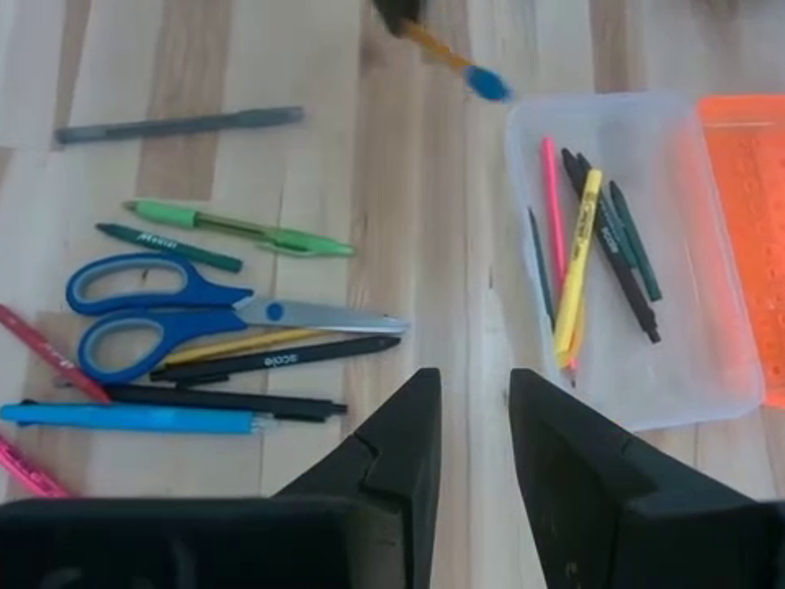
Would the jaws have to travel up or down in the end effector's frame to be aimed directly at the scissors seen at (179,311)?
down
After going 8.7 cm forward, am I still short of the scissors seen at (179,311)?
yes
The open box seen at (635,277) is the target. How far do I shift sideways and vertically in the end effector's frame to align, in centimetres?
13.3 cm to the right, 5.8 cm down
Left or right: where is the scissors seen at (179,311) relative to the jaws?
left
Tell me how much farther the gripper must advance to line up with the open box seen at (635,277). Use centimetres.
24.9 cm
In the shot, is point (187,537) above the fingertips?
no
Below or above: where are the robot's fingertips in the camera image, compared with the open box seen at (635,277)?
below
